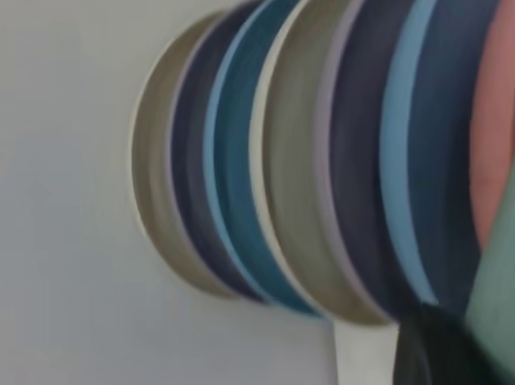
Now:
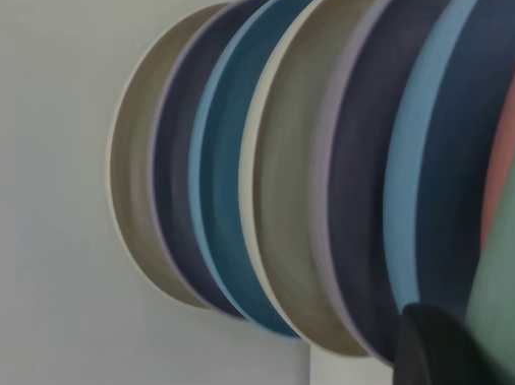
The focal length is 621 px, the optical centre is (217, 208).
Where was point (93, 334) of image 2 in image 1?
[127, 334]
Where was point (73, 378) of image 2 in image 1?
[113, 376]
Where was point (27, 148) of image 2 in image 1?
[53, 164]
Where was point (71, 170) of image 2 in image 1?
[94, 181]
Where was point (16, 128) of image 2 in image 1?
[41, 147]
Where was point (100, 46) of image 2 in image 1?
[111, 64]
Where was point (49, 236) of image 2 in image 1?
[79, 244]
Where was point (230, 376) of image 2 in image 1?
[260, 366]
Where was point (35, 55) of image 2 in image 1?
[52, 78]
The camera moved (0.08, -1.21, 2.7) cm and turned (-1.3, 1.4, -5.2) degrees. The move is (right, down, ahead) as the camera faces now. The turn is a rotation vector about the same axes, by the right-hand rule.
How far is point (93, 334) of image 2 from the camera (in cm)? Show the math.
Match in image 1: (127, 334)
Lens distortion: small
With the camera's turn undone = (127, 334) rotated by (1.3, -1.4, 5.2) degrees = (101, 311)
Disparity in y = 311 - 334 = -23 px
Pixels from centre = 311 - 208 = 103 px
Depth = (focal length × move down - pixels from centre × move ahead) / disparity = (621 × (-1.21) - 103 × 2.7) / (-23) = (-751.41 - 278.1) / (-23) = -1029.51 / (-23) = 44.8 cm
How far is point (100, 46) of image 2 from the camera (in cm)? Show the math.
Match in image 1: (111, 64)
Lens distortion: small
With the camera's turn undone = (111, 64) rotated by (1.3, -1.4, 5.2) degrees = (109, 39)
Disparity in x = 109 - 100 = 9 px, too small to triangulate
Depth by eye ≈ 42.5 cm
